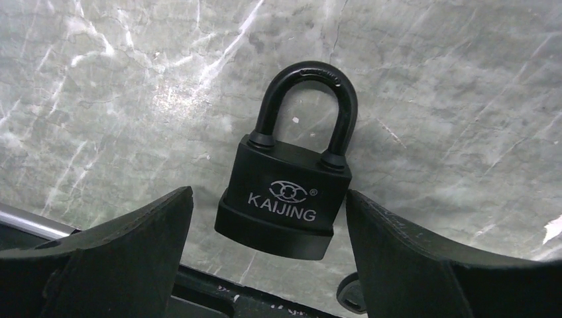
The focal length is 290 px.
Measured at the fingertips, my distance to the black metal padlock near column 283, row 195 is 2.7 centimetres.
